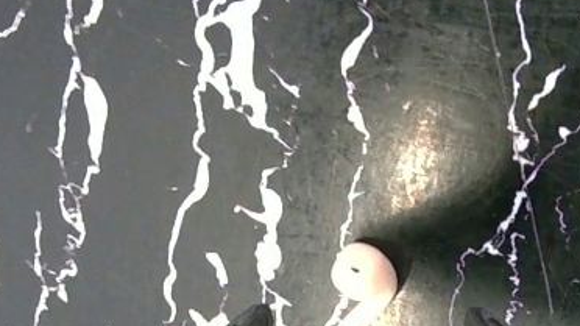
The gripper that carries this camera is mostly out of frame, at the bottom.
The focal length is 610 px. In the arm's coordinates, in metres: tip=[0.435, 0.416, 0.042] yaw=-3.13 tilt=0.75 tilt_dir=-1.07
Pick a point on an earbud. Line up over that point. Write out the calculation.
Earbud: at (362, 275)
Going straight down, the gripper lands at: (393, 295)
Gap right in the image ≈ -0.007 m
Gap up in the image ≈ 0.006 m
Image right, in the arm's axes = (cos(yaw), sin(yaw)) = (cos(-3.13), sin(-3.13)) = (-1.000, -0.012)
Image up, in the arm's axes = (-sin(yaw), cos(yaw)) = (0.012, -1.000)
Move = gap right × image right + gap up × image up = -0.007 × (-1.000, -0.012) + 0.006 × (0.012, -1.000) = (0.007, -0.006) m
Goal = tip + move = (0.435, 0.416) + (0.007, -0.006) = (0.442, 0.410) m
Distance to move = √(0.007² + (-0.006)²) = 0.009 m
Lined up already (within 0.02 m)? 0.009 < 0.02, so yes
